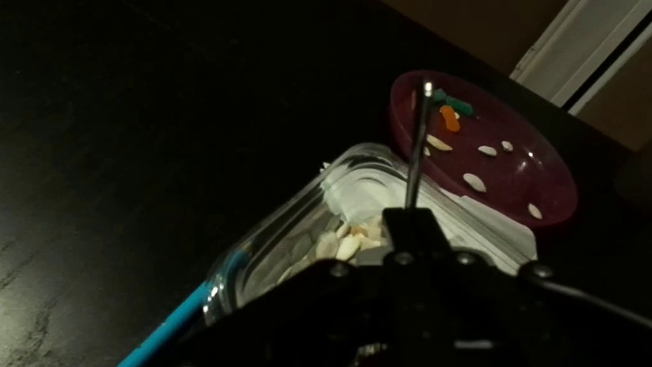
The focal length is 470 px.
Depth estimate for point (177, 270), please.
0.22 m or so.
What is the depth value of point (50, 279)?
Looks like 0.19 m.
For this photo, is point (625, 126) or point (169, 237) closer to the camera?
Point (169, 237), I think.
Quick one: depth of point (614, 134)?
I'd say 1.26 m.
